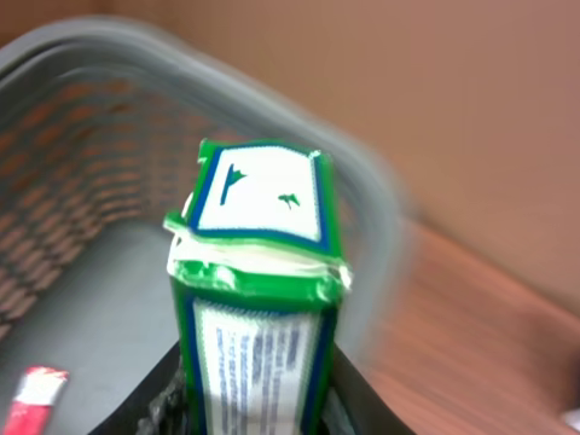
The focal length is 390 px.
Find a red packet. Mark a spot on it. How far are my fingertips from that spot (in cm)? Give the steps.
Where the fingertips would meet: pixel (253, 357), depth ≈ 9.5 cm
Red packet: pixel (42, 382), depth ≈ 39.2 cm
Ahead = object depth - fingertip depth = 39.2 - 9.5 = 29.7 cm
Right of the fingertips ≈ -21.6 cm
Down from the fingertips ≈ 13.1 cm
Distance = sqrt(ahead^2 + right^2 + down^2) = sqrt(29.7^2 + (-21.6)^2 + 13.1^2) = 39.0 cm
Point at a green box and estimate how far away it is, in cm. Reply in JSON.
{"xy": [257, 266], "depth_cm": 6.0}
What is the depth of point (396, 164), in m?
0.569
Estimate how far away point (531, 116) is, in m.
0.426
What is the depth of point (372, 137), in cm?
55.6
